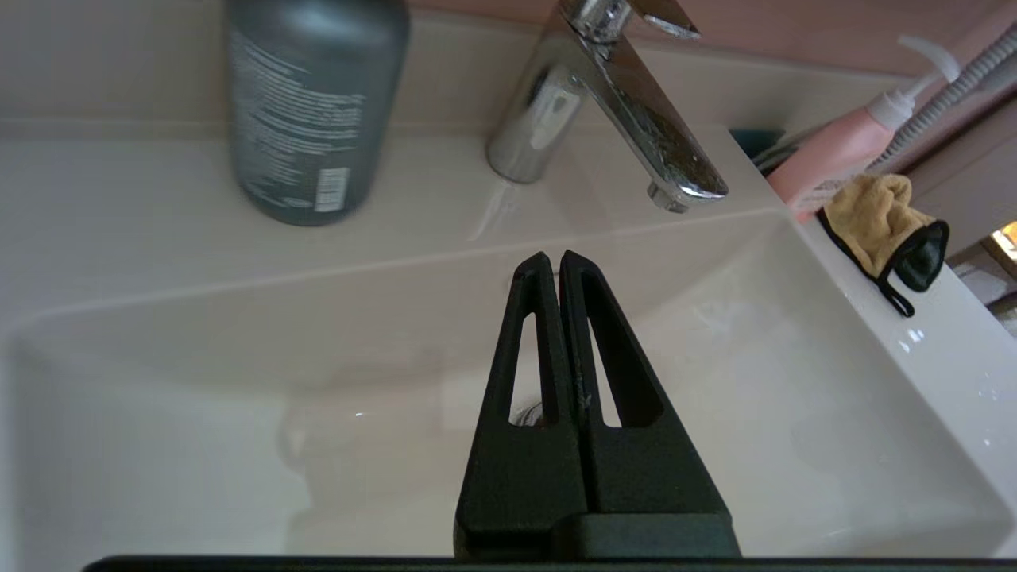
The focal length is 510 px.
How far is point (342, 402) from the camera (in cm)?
38.5
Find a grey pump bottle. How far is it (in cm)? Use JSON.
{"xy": [315, 48], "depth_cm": 22.1}
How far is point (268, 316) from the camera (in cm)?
31.4
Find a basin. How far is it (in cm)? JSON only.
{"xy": [241, 419], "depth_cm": 33.1}
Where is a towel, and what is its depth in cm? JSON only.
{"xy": [887, 235], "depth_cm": 61.1}
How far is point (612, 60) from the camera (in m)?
0.294
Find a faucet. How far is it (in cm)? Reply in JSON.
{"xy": [584, 60], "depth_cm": 29.4}
